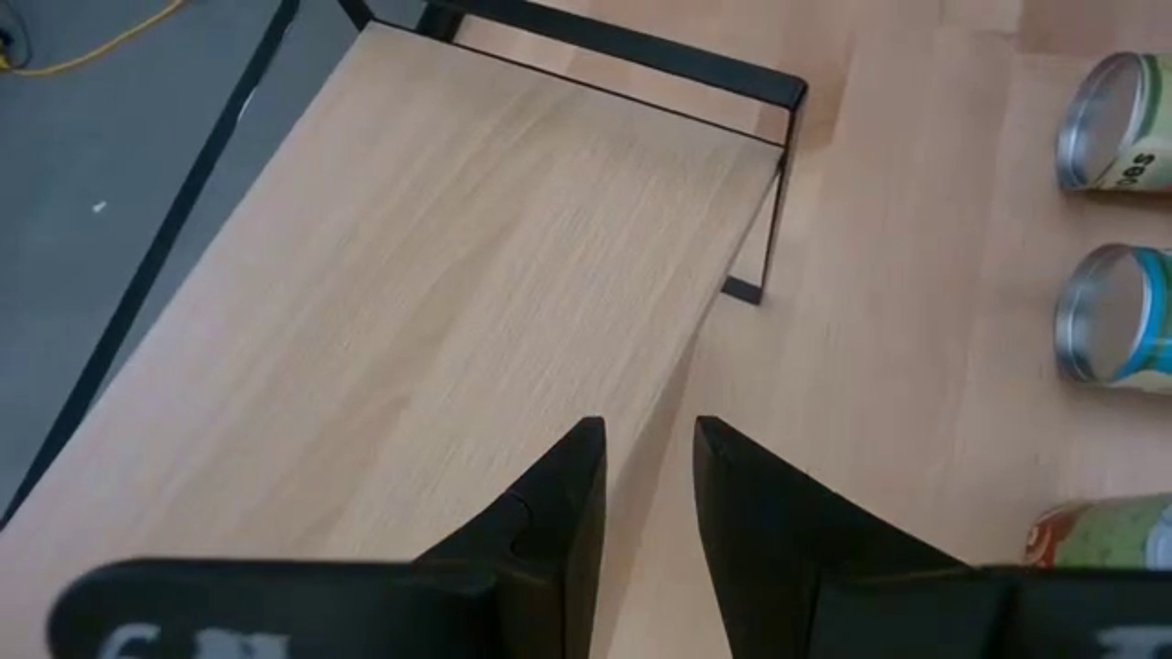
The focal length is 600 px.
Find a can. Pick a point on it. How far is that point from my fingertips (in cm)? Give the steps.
Where the fingertips would meet: at (646, 439), depth ≈ 11.0 cm
Can: at (1117, 127), depth ≈ 29.0 cm
Forward = object depth − fingertip depth = 29.0 − 11.0 = 18.0 cm
Right of the fingertips ≈ 25.0 cm
Down from the fingertips ≈ -12.2 cm
Distance = √(forward² + right² + down²) = √(18.0² + 25.0² + (-12.2)²) = 33.1 cm
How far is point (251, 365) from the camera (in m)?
0.219
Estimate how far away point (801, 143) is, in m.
0.376
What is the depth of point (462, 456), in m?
0.194
